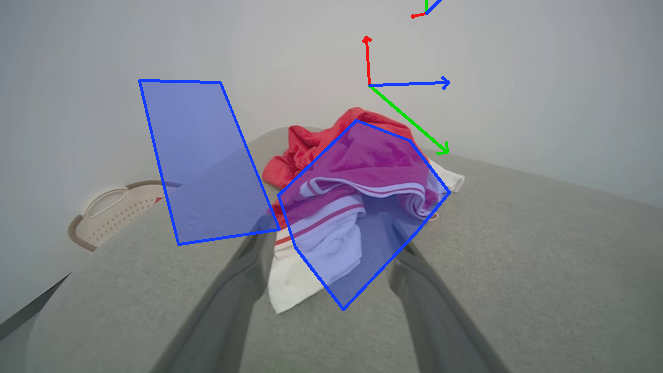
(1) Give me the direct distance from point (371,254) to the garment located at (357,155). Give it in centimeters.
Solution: 10.1cm.
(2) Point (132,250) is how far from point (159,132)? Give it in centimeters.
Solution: 60.0cm.
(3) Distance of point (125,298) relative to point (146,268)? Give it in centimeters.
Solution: 2.8cm.
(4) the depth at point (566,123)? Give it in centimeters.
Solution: 53.8cm.
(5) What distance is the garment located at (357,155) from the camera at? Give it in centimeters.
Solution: 26.9cm.
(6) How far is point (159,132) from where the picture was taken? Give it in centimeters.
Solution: 71.5cm.
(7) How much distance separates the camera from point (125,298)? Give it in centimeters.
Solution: 19.7cm.
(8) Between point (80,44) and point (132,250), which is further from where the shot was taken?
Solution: Point (80,44).
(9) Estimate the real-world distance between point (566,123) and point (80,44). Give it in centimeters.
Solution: 104.1cm.
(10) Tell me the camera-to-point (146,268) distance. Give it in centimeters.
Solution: 21.9cm.
